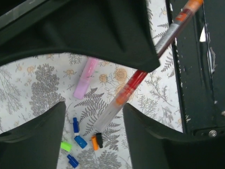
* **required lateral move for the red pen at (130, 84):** right
